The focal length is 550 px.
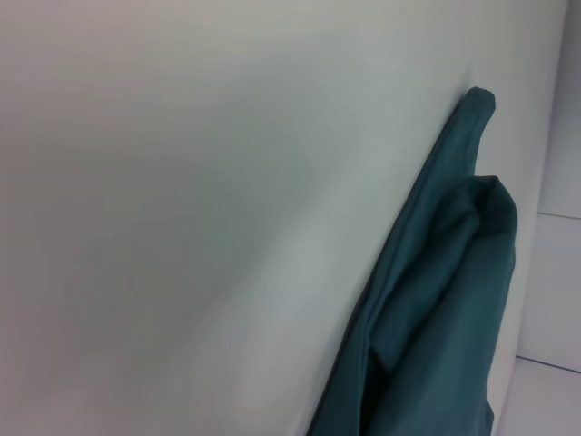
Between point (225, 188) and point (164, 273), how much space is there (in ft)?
0.08

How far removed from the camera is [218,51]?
0.373 feet

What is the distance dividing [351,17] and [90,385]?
127mm

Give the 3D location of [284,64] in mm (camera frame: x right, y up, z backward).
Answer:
(0, 39, -138)

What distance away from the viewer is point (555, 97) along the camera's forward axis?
0.90 meters

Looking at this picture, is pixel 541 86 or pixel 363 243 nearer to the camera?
pixel 363 243

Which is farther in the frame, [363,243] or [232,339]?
[363,243]

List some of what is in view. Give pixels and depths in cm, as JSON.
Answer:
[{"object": "shirt", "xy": [435, 335], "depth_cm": 24.9}]

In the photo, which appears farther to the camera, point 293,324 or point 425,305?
point 425,305

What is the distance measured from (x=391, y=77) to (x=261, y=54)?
0.10 metres

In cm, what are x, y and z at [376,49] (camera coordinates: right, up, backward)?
(3.2, 5.9, -19.1)

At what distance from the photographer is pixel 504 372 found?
100.3 centimetres

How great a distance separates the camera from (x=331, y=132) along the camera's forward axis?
170 mm

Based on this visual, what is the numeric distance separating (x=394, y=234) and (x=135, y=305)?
0.15 metres

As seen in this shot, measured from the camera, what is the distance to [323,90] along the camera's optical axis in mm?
160

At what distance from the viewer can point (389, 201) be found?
0.23m

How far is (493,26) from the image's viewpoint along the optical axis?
1.211ft

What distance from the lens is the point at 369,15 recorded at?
0.594 ft
